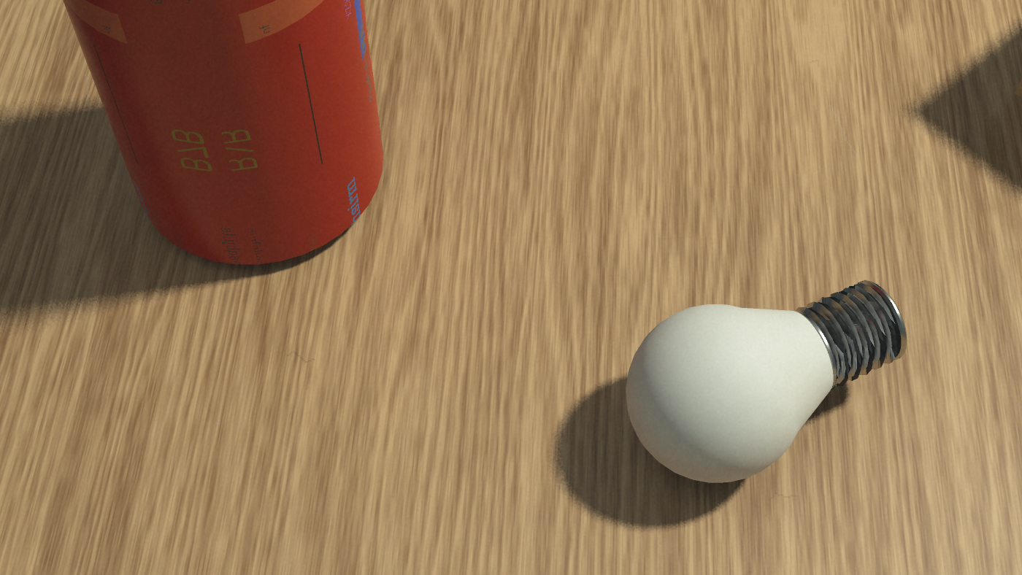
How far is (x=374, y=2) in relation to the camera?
51.1 cm

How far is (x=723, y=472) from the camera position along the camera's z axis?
0.377 meters

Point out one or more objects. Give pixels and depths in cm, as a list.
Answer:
- bulb (752,377): 36.8 cm

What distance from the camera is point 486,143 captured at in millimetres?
474

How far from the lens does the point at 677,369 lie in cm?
37.1

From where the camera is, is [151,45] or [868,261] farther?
[868,261]

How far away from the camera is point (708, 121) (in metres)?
0.479

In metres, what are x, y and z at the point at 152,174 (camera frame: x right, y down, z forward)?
(-0.107, -0.034, 0.412)

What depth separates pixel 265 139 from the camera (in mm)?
391

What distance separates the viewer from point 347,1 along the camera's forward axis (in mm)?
382

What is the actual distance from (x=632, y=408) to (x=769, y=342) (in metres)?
0.042

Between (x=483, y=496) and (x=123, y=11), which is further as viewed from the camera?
(x=483, y=496)

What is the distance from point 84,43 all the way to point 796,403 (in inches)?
8.62

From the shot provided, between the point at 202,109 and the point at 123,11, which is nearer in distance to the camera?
the point at 123,11

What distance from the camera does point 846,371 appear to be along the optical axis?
1.285 feet

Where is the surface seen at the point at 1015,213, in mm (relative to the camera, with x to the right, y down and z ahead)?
(168, -25, 457)

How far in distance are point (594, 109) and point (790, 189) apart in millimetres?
74

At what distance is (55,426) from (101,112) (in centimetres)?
12.4
